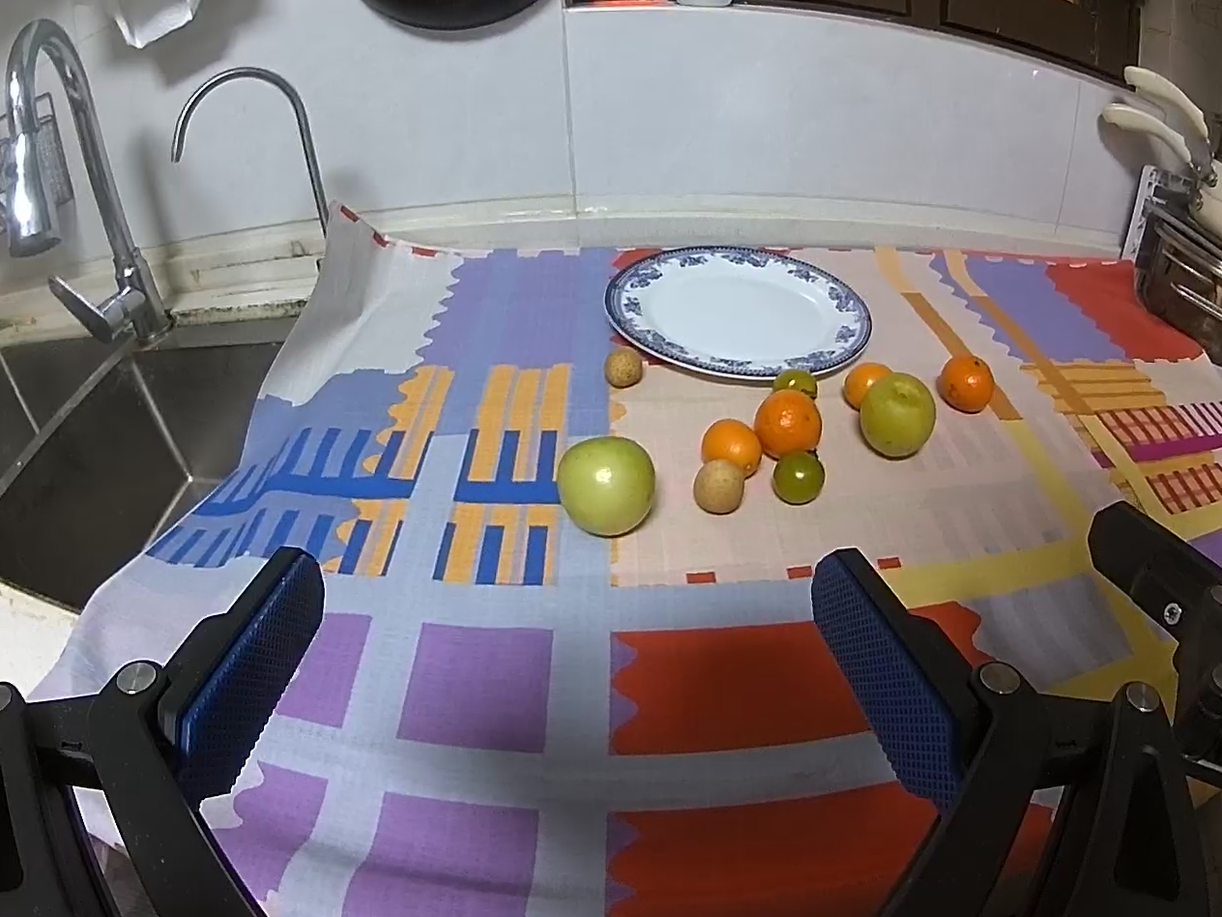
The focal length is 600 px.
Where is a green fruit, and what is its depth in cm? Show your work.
Pixel: (603, 475)
Edges: (605, 436), (605, 536)
Size in the image = 536 - 436 = 100 px
Real size: about 4.9 cm
Depth = focal length * real size / size in the image = 600 * 4.9 / 100 = 29.4 cm
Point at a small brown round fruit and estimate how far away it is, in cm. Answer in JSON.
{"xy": [721, 484], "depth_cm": 29.2}
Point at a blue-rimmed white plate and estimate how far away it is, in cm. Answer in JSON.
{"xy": [738, 313], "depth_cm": 47.3}
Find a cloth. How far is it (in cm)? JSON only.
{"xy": [544, 750], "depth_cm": 20.4}
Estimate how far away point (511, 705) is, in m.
0.221
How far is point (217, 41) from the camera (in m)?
0.465
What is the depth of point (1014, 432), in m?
0.329
